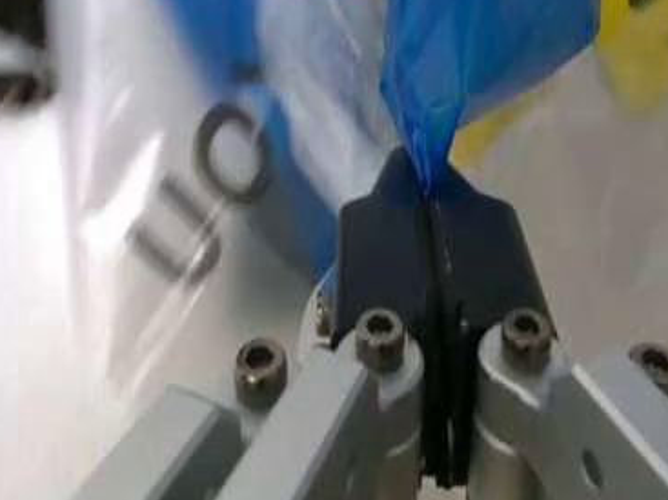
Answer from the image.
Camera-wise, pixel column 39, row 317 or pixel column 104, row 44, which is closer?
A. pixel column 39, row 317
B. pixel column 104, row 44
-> B
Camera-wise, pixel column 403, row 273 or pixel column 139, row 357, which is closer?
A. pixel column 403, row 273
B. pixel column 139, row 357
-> A
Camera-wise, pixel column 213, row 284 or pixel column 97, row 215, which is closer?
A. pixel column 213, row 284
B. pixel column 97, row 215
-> B
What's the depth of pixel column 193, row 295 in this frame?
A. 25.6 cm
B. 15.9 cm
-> A
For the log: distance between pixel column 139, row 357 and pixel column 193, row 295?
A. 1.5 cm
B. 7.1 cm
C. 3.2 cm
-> C
